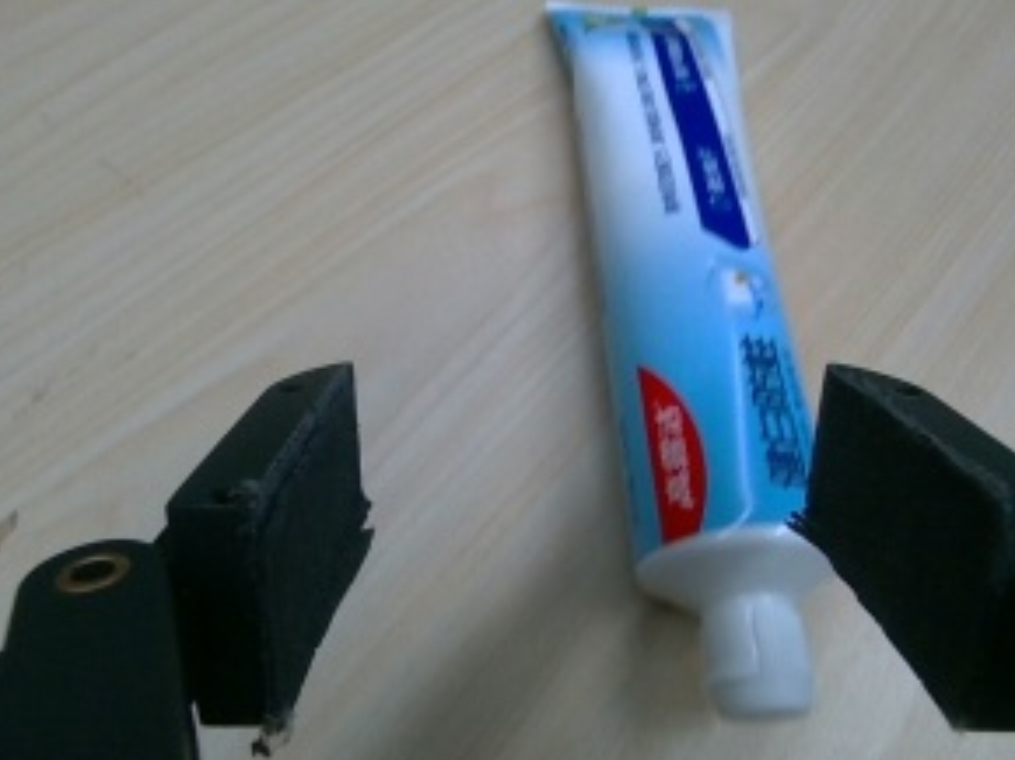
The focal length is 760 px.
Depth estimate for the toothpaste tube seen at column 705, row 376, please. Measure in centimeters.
Depth: 14.2 cm.
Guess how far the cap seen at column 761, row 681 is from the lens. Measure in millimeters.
122 mm, roughly.
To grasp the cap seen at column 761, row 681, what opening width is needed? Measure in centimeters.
Looks like 1.6 cm.
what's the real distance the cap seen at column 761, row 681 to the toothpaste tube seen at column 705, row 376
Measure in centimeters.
I get 5.3 cm.
